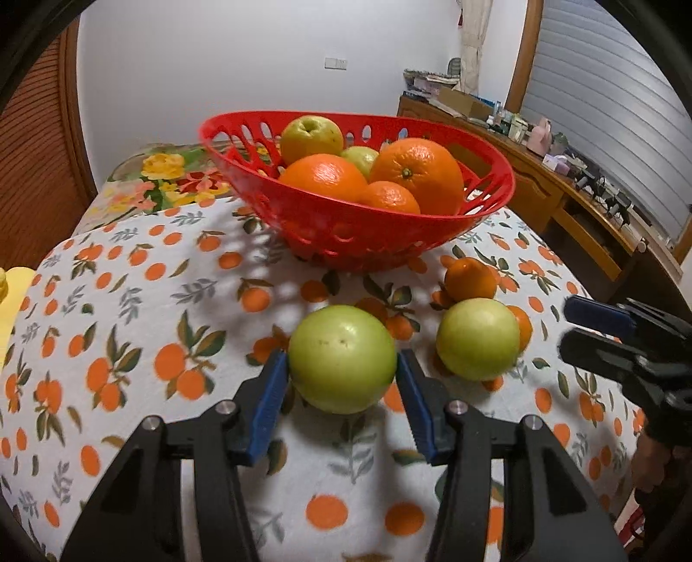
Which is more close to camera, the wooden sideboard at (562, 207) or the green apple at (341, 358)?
The green apple.

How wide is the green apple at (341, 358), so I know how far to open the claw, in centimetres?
4.6 centimetres.

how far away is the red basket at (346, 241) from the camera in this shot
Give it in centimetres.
14.1 centimetres.

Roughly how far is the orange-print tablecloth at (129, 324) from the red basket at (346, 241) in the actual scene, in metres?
0.168 metres.

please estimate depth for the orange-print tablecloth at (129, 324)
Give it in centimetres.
14.8 centimetres.

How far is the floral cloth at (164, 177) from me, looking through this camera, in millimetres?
802 millimetres.

